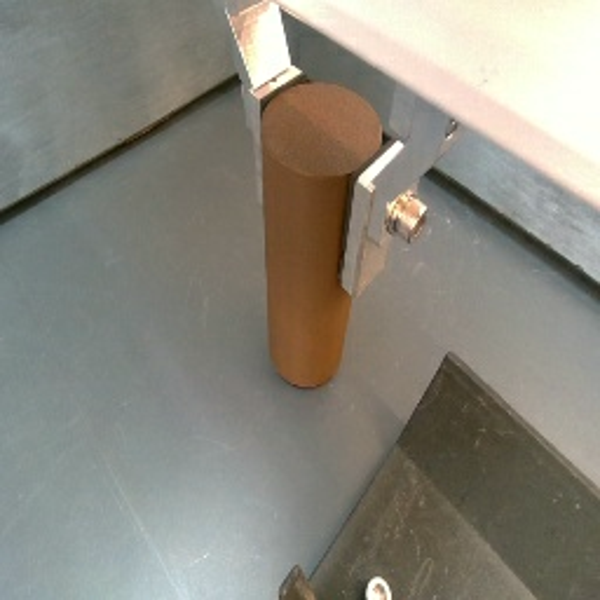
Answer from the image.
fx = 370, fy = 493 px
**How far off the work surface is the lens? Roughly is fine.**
It's 7 inches up.

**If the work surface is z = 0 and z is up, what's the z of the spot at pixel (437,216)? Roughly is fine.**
Its height is 0 inches.

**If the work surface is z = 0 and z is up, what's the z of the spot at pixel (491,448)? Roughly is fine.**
It's 1 inch up.

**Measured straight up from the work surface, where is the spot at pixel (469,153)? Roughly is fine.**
Its height is 1 inch.

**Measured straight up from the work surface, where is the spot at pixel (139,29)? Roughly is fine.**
Its height is 2 inches.

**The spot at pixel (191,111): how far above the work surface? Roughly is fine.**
Its height is 0 inches.

